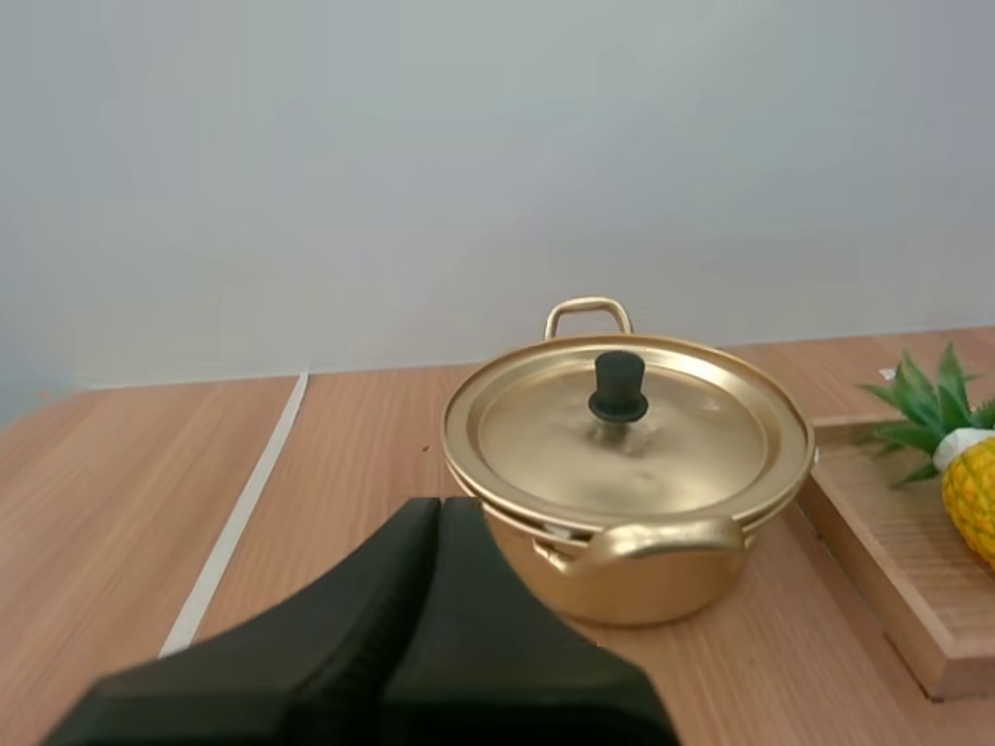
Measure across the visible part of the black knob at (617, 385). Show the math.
Actual size ~ 3.5 cm
Edge pixels: (617, 350), (617, 425)
Apparent size = 425 - 350 = 75 px
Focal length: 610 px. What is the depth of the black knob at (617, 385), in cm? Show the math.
Distance from the camera = focal length * actual size / apparent size = 610 * 3.5 / 75 = 28.5 cm
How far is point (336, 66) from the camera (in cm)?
39.1
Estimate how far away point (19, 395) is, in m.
0.50
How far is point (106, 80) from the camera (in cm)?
38.8
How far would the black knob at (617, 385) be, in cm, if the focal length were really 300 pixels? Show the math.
Distance from the camera = focal length * actual size / apparent size = 300 * 3.5 / 75 = 14.0 cm
